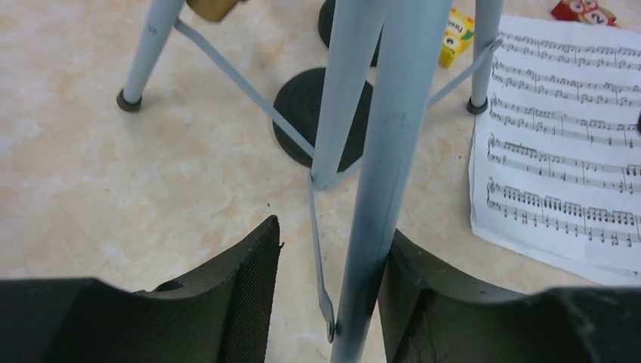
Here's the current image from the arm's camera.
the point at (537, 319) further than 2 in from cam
No.

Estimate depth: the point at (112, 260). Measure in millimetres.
253 mm.

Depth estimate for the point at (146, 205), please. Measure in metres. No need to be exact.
0.27 m.

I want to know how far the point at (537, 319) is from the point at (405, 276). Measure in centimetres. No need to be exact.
5 cm.

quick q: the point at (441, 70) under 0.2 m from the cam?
No.

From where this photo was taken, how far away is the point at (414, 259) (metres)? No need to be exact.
0.09 m.

